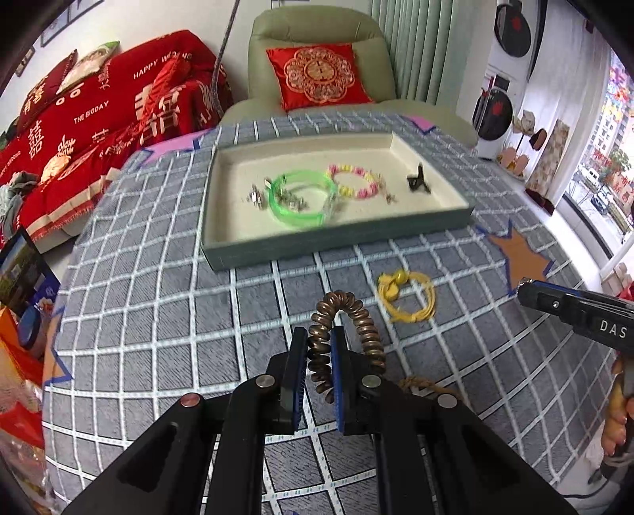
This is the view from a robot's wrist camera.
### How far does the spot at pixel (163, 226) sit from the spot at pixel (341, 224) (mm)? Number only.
214

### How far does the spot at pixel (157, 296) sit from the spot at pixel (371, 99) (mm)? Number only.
1152

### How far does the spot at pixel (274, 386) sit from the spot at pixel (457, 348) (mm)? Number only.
168

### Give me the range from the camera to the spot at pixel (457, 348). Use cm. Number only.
17.4

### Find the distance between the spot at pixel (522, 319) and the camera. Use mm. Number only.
187

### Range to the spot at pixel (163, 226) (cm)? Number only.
25.0

